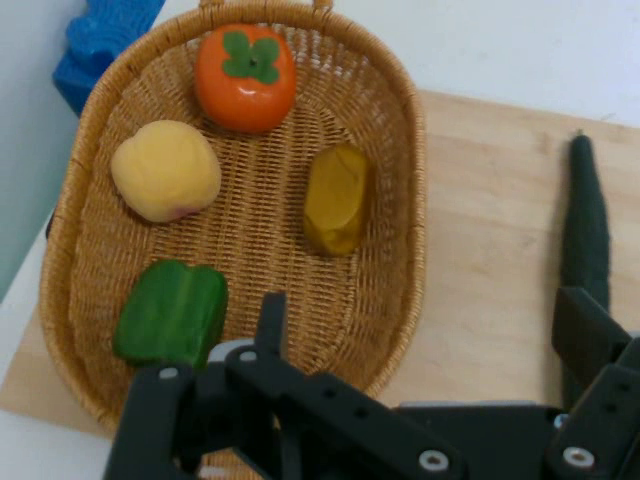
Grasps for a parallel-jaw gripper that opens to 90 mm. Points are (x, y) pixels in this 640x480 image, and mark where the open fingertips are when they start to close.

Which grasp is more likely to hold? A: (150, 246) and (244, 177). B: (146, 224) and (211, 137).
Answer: B

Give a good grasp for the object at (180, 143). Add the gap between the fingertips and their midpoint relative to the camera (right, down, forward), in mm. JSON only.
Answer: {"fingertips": [[114, 200], [222, 155]], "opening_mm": 90, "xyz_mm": [-118, -48, 476]}

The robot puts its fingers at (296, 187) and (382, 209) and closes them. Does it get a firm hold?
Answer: Yes

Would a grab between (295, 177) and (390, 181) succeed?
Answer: Yes

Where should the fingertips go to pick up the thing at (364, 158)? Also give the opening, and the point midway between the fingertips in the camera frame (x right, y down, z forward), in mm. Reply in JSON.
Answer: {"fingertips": [[293, 197], [384, 212]], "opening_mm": 74, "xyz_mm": [15, -28, 480]}

